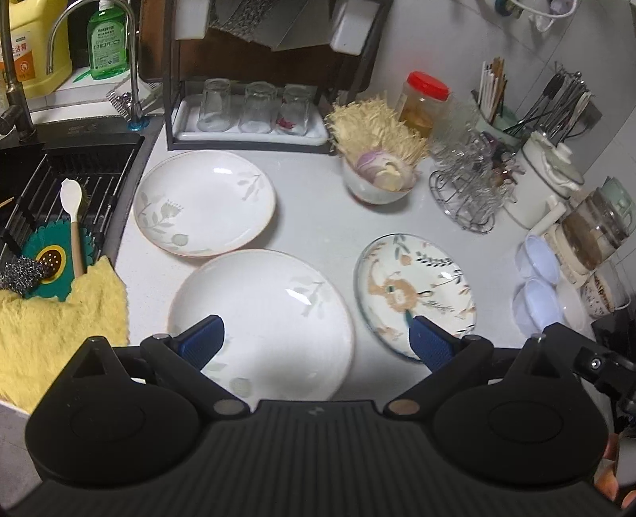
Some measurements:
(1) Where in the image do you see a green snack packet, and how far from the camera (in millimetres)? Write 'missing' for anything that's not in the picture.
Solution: missing
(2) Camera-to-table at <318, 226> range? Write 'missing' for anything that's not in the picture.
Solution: 423 mm
